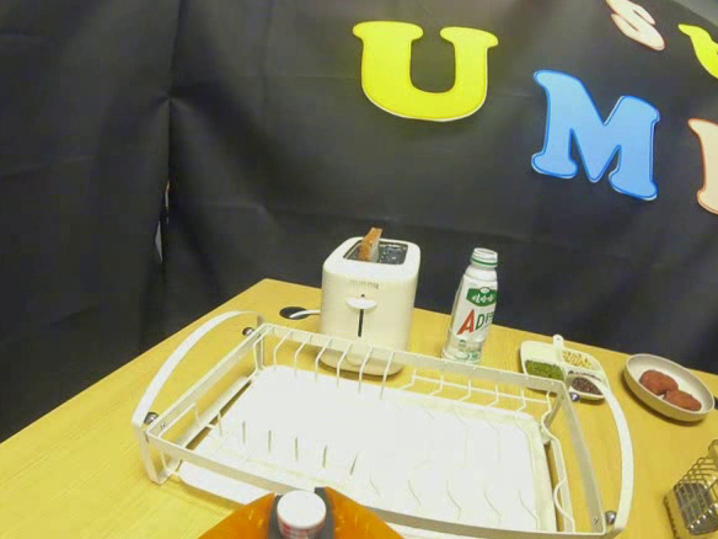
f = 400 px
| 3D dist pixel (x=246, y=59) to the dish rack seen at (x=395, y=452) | 38 in |
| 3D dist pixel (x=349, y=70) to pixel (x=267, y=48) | 8 in |
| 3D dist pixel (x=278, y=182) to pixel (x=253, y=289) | 11 in |
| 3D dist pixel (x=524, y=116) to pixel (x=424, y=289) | 20 in |
